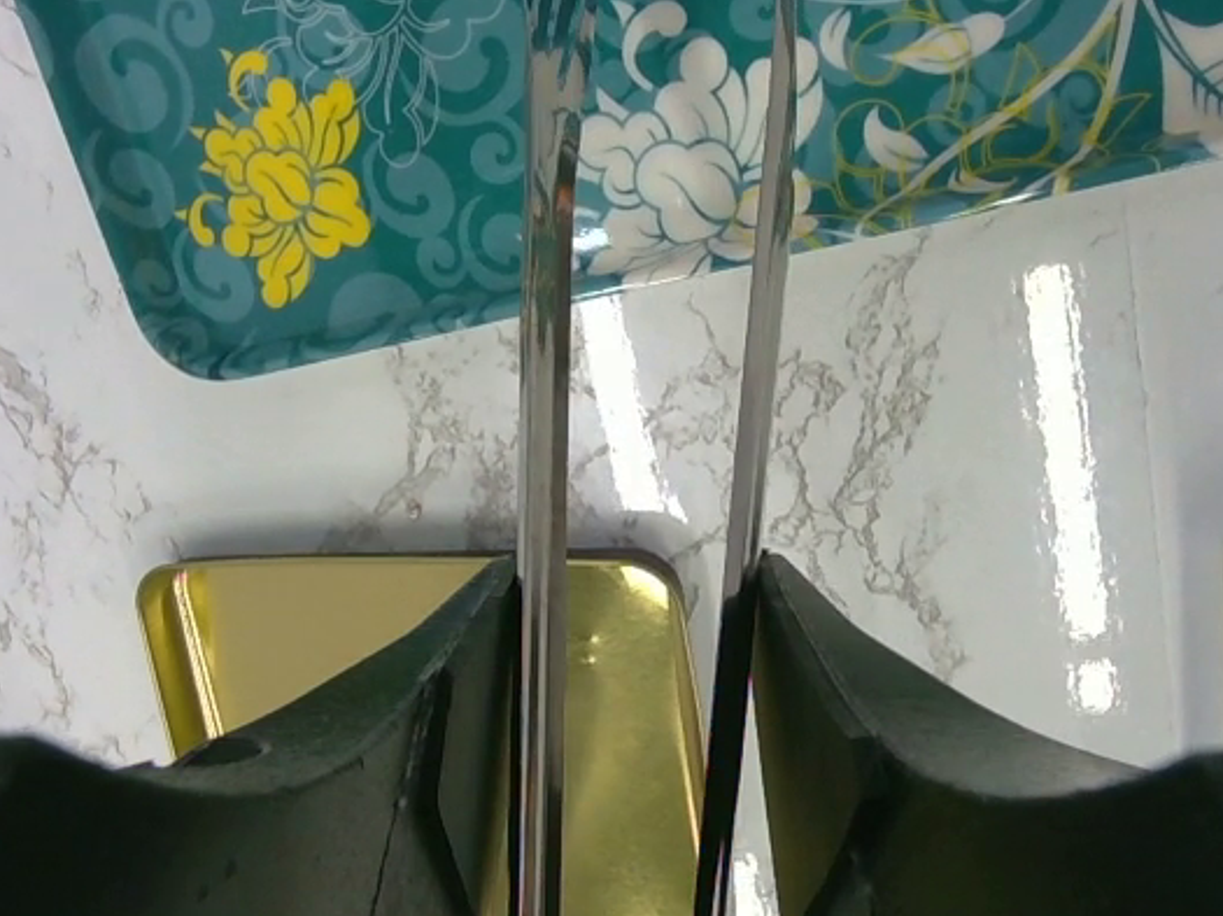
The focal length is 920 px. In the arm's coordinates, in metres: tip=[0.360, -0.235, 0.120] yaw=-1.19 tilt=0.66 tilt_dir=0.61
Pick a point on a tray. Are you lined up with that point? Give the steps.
Tray: at (287, 78)
Spot straight below the gripper: (705, 440)
Error right in the picture: about -0.109 m
Error up in the picture: about 0.096 m
Picture right, in the arm's axes = (cos(yaw), sin(yaw)) = (cos(-1.19), sin(-1.19)) = (0.372, -0.928)
Picture up, in the arm's axes = (-sin(yaw), cos(yaw)) = (0.928, 0.372)
Move = error right * picture right + error up * picture up = -0.109 * (0.372, -0.928) + 0.096 * (0.928, 0.372) = (0.049, 0.137) m
New position = tip + move = (0.360, -0.235) + (0.049, 0.137) = (0.409, -0.098) m
Length of the move = sqrt(0.049^2 + 0.137^2) = 0.145 m
Lined up (within 0.02 m)? 0.145 >= 0.02, so no
